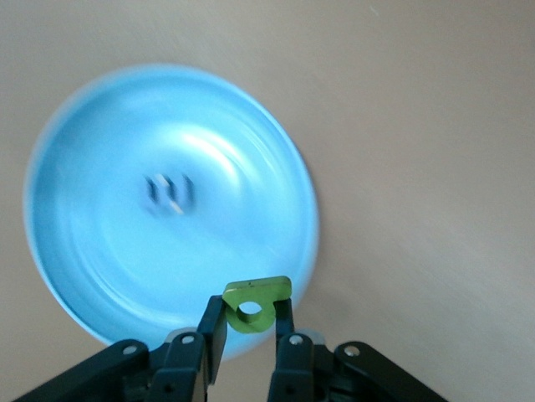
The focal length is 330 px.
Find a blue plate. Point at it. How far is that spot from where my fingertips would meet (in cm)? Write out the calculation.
Where the fingertips would meet: pixel (249, 327), depth ≈ 16.4 cm
Blue plate: pixel (170, 192), depth ≈ 22.7 cm
Ahead = object depth - fingertip depth = 22.7 - 16.4 = 6.3 cm
Right of the fingertips ≈ -6.0 cm
Down from the fingertips ≈ -7.1 cm
Distance = sqrt(ahead^2 + right^2 + down^2) = sqrt(6.3^2 + (-6.0)^2 + (-7.1)^2) = 11.2 cm
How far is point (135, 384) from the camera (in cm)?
10.5
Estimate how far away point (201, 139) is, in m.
0.225
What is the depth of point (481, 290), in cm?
22.9
